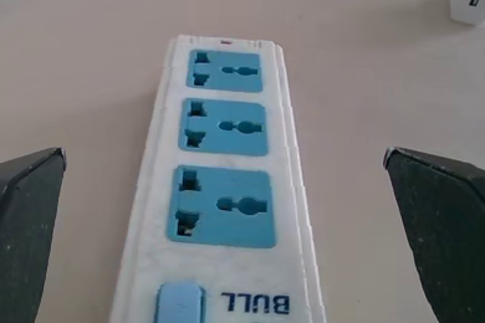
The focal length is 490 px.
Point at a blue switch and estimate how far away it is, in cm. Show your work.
Position in the image: (182, 300)
Edge pixels: (156, 319), (203, 319)
Size in the image = 203 - 156 = 47 px
Physical size ~ 1.1 cm
Distance from the camera = focal length * physical size / size in the image = 490 * 1.1 / 47 = 11.5 cm
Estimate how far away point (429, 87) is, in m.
0.28
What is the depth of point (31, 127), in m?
0.23
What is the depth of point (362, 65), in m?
0.30
